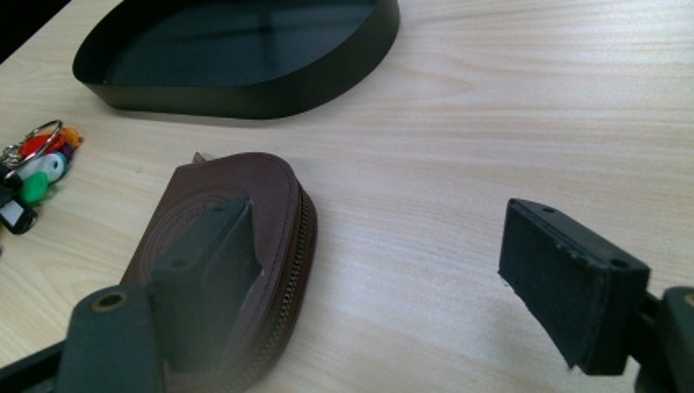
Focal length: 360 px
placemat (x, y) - Not found.
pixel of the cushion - No cushion in view.
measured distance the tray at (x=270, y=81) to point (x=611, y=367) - 18.9cm.
